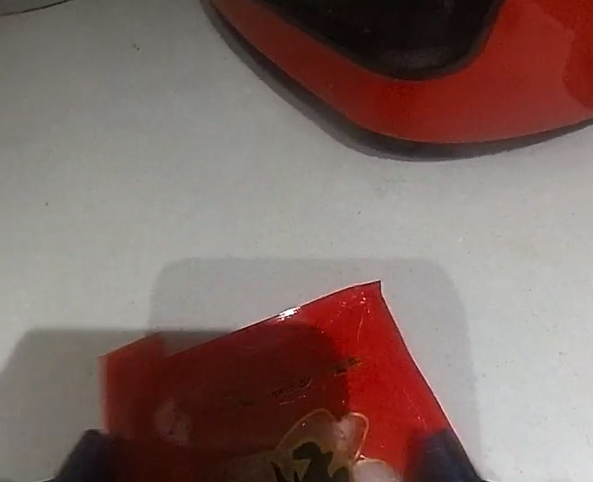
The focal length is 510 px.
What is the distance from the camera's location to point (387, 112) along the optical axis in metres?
0.171

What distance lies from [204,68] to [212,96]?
0.082 ft

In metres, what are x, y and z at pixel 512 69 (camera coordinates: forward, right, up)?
(0.159, 0.075, 0.061)

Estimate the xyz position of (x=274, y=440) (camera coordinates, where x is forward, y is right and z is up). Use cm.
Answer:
(10.9, -0.5, -4.5)

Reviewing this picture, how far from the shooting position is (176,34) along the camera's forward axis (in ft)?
0.831

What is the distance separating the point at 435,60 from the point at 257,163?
74 mm

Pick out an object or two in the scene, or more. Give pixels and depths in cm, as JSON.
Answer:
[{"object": "red snack wrapper", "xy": [268, 391], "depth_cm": 11.5}]

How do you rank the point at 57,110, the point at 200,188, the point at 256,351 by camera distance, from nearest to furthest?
the point at 256,351
the point at 200,188
the point at 57,110

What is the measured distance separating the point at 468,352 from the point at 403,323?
21mm

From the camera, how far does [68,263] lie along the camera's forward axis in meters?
0.156

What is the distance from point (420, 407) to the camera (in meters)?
0.121

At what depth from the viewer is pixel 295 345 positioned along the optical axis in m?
0.124

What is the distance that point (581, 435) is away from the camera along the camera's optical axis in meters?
0.125

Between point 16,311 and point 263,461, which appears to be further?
point 16,311

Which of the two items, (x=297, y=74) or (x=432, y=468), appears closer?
(x=432, y=468)

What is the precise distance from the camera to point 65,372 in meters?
0.132

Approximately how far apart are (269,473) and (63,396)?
0.064 m

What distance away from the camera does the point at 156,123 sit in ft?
0.664
